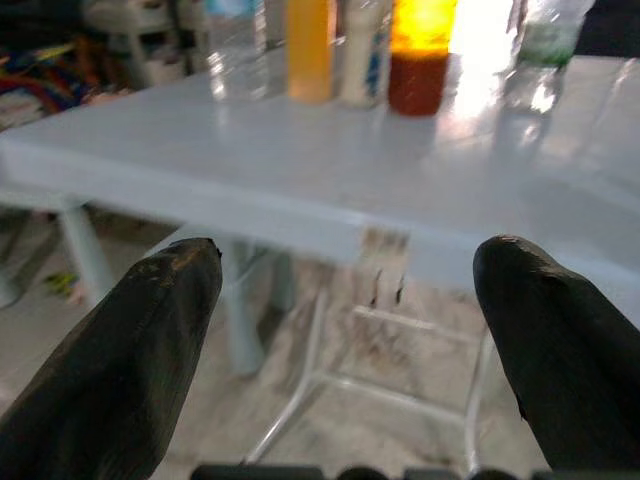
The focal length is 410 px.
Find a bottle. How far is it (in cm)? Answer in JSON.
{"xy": [238, 70], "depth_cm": 46.5}
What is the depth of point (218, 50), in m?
0.45
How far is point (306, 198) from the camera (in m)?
0.28
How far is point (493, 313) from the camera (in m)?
0.09
